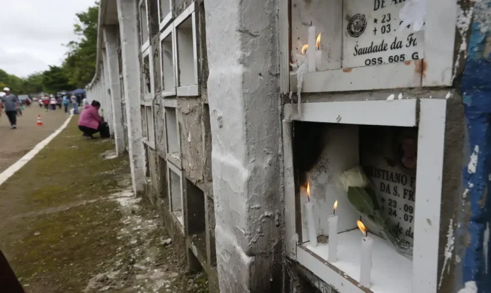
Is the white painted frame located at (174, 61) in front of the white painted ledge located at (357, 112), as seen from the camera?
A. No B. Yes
A
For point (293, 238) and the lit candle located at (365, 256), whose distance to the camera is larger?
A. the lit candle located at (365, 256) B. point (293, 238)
B
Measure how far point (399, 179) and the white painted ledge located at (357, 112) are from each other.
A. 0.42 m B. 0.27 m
A
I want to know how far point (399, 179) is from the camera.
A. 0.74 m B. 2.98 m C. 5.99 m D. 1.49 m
D
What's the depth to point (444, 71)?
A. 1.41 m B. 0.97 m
B
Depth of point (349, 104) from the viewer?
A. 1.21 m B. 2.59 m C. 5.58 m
A
